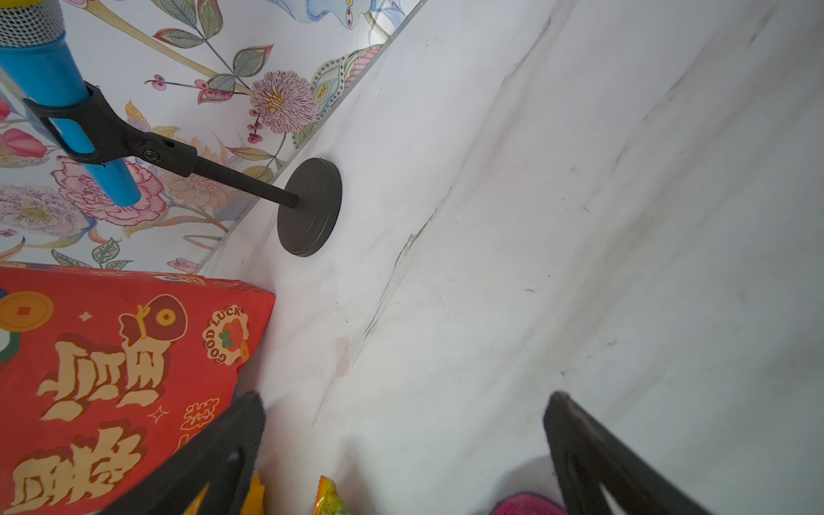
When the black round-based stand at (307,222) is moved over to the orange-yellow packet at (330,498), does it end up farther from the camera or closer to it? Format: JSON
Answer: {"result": "closer"}
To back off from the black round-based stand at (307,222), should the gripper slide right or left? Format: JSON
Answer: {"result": "right"}
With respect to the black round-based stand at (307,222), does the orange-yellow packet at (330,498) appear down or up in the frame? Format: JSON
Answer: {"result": "down"}
